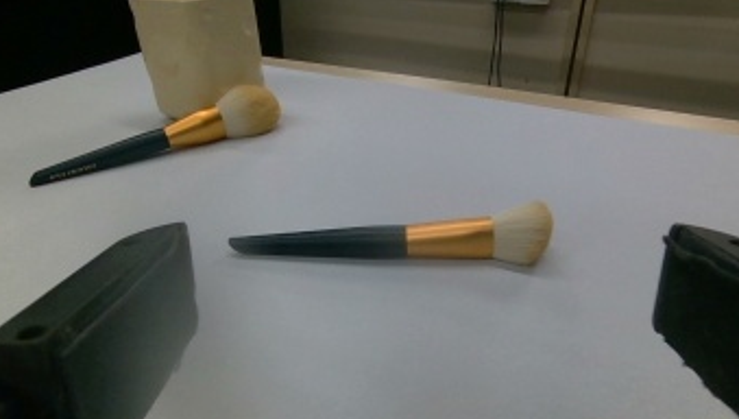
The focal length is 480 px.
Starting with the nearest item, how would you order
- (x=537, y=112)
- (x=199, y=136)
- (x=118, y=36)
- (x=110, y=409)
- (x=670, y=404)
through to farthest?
(x=110, y=409) → (x=670, y=404) → (x=199, y=136) → (x=537, y=112) → (x=118, y=36)

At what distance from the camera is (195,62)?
0.39 metres

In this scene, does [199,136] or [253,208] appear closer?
[253,208]

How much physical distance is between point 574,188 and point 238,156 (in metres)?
0.25

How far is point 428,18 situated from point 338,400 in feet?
4.94

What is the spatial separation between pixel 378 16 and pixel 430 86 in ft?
3.72

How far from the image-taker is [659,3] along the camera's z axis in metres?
1.25

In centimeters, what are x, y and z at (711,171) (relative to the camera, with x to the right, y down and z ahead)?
(24.2, -2.7, 32.7)

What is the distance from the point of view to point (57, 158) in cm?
38.1

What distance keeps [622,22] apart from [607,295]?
1.36m

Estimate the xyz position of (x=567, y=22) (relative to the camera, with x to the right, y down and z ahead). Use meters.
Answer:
(0.579, -0.544, 1.358)

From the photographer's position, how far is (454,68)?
1.56 meters

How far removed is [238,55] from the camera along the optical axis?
1.344 ft

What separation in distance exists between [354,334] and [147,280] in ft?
0.49

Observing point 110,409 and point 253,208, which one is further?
point 253,208

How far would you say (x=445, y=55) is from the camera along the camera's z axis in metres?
1.54

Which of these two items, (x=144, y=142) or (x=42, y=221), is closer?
(x=42, y=221)

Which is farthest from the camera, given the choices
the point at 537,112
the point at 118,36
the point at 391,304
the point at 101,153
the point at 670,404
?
the point at 118,36

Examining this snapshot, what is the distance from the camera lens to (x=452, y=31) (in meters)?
1.50

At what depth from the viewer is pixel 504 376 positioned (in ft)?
0.62

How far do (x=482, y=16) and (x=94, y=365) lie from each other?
1555mm

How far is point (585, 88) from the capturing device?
1440 millimetres

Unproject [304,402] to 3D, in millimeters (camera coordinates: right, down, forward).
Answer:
(-25, 75, 185)
